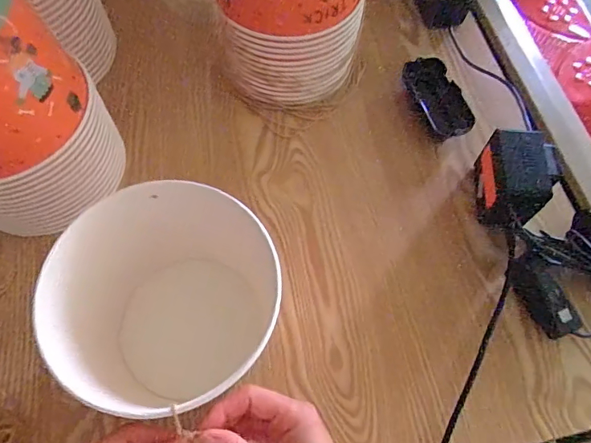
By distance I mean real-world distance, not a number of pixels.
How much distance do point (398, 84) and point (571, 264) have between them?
0.912ft

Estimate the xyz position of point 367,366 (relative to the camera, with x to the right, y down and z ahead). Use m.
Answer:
(0.067, 0.134, 0.422)

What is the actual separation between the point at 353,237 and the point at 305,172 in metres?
0.09

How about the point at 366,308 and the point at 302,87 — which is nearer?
the point at 366,308

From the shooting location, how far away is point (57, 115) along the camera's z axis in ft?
1.22

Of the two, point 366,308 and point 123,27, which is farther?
point 123,27

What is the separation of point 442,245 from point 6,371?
0.43 m

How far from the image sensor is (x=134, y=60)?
22.27 inches

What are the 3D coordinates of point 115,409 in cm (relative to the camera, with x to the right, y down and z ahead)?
(-10.9, 11.4, 27.6)

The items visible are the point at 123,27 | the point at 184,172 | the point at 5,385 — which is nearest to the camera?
the point at 5,385

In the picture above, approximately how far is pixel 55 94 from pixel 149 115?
173 mm

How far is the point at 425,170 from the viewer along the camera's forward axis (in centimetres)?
51.3

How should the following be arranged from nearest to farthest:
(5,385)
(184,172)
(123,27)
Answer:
1. (5,385)
2. (184,172)
3. (123,27)

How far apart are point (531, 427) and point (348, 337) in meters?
0.18

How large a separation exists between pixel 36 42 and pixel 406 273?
14.86 inches

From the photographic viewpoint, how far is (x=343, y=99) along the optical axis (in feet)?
1.80

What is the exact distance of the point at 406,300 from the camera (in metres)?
0.45

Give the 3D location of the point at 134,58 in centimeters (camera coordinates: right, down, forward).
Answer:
(-20.1, -20.4, 56.7)

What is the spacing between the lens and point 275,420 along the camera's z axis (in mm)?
304

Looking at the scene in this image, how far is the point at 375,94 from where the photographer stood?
0.55m

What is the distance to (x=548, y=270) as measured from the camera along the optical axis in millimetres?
437

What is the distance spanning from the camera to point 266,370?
411 mm

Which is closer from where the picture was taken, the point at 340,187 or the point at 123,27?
the point at 340,187
